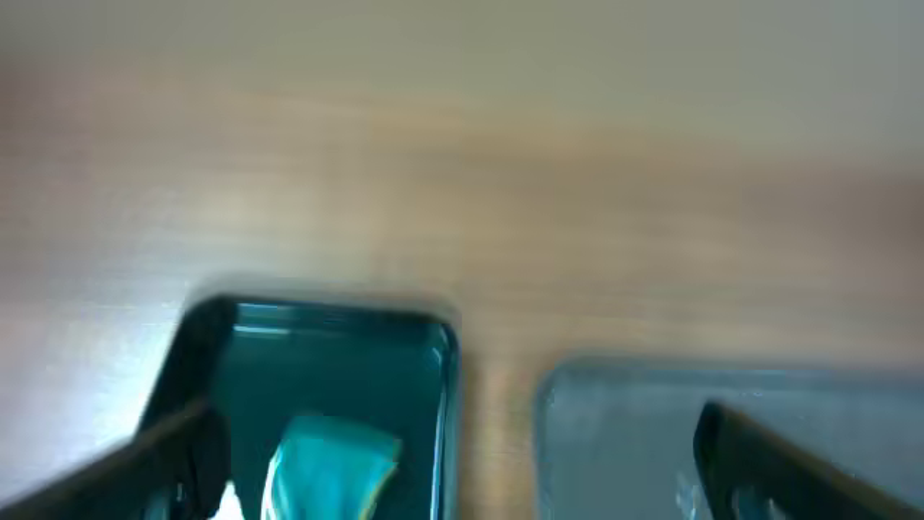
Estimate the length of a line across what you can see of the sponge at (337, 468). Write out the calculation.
Actual size ≈ 7.4 cm
Opposite edges: (269, 468), (396, 468)
Size in pixels = 396 - 269 = 127 px
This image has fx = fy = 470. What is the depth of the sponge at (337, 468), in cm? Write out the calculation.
Distance = focal length · actual size / size in pixels = 470 · 7.4 / 127 = 27.4 cm
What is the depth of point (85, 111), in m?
0.436
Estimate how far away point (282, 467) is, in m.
0.270
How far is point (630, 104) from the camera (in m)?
0.503
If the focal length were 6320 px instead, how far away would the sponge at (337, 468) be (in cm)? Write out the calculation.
Distance = focal length · actual size / size in pixels = 6320 · 7.4 / 127 = 368.3 cm
